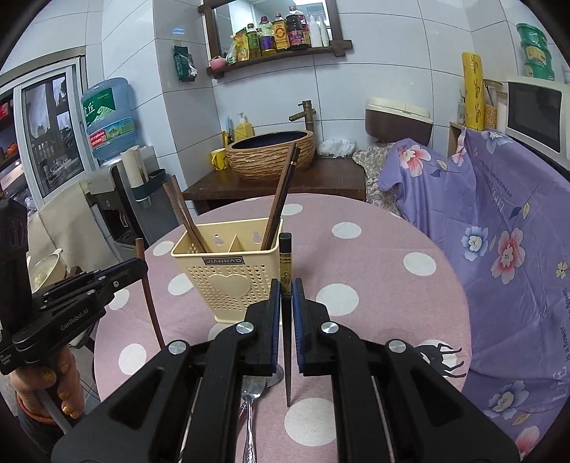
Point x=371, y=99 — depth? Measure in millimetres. About 740 mm
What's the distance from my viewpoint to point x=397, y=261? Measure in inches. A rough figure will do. About 15 in
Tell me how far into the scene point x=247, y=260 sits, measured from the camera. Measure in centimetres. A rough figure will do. About 24 cm
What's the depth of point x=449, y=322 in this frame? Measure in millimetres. About 248 mm
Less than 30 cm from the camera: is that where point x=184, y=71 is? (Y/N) N
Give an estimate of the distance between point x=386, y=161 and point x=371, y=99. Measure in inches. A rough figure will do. About 13 in
